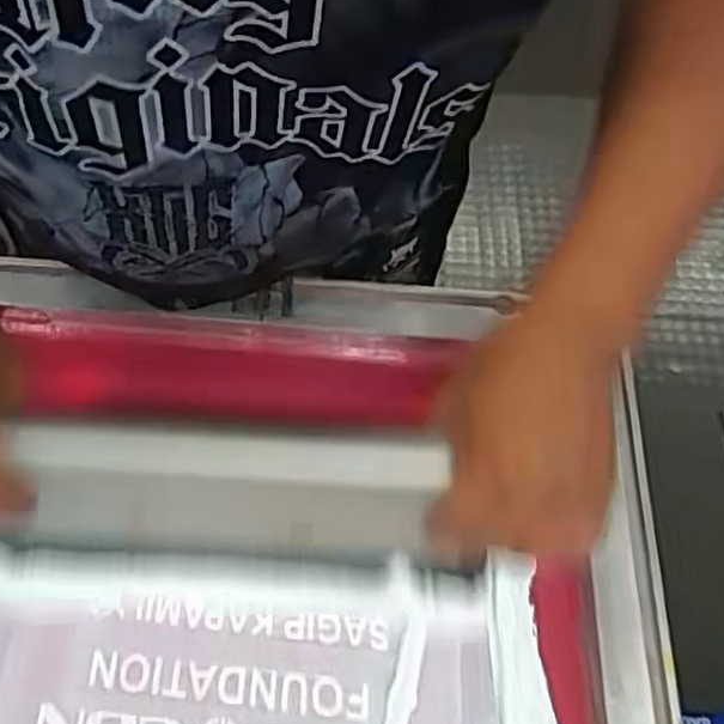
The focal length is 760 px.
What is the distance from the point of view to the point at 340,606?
465mm

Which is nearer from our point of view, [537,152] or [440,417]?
[440,417]

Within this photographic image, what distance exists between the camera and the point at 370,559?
1.526 ft

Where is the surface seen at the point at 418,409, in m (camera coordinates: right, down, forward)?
(0.039, 0.033, 0.596)

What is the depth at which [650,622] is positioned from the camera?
0.469m

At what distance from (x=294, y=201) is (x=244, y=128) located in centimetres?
6.4

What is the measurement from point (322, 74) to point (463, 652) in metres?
0.345

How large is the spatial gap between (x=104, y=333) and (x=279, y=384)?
0.466 ft

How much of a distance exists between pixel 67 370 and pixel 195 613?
0.637ft

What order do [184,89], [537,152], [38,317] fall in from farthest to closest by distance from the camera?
[537,152] > [38,317] > [184,89]

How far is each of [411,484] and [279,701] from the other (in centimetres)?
14.3

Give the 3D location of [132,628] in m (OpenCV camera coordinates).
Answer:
(-0.139, 0.156, 0.458)

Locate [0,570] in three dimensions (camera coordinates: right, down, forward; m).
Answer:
(-0.216, 0.123, 0.443)

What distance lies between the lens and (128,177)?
0.314m

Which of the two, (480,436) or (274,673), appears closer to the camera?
(480,436)

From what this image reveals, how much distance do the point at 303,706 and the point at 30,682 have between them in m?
0.157

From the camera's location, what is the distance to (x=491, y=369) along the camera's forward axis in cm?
37.2

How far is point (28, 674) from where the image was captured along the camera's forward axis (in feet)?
1.445

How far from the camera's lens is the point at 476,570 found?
474mm

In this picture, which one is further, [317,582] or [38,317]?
[38,317]

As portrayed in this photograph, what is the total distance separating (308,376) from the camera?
0.605 meters

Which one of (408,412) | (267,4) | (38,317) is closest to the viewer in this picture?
(267,4)

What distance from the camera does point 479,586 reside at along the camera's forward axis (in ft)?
1.541
